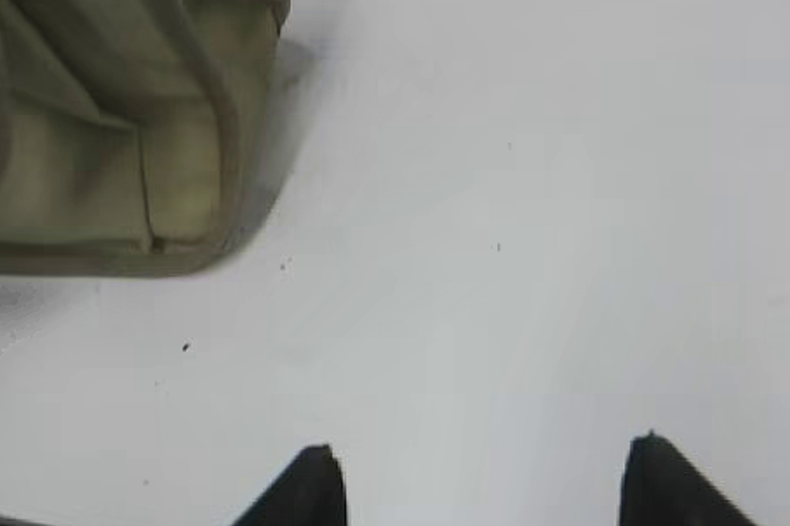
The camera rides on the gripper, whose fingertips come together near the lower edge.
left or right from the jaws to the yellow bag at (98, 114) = left
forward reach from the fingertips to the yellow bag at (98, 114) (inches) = 10
